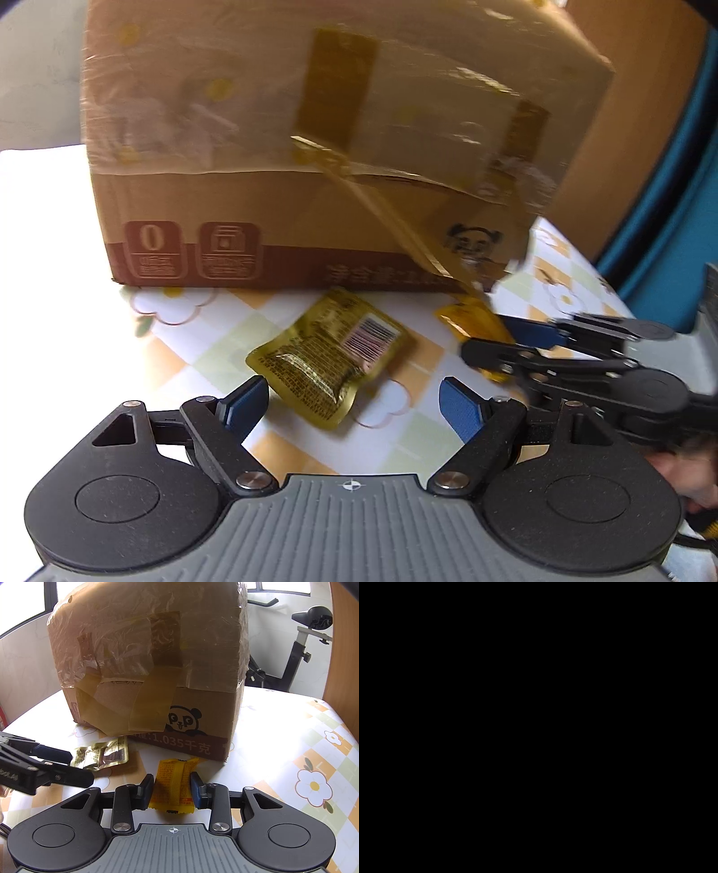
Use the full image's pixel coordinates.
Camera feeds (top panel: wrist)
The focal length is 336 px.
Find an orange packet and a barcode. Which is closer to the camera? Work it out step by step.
Orange packet: pixel (475, 320), depth: about 22.4 cm
Barcode: pixel (370, 342), depth: about 19.9 cm
Comparison: 19.9 < 22.4
Closer to the camera: barcode
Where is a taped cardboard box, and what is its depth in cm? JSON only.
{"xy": [313, 148], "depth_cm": 14.5}
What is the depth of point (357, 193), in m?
0.156
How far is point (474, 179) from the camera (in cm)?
17.0
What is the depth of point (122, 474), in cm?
5.2
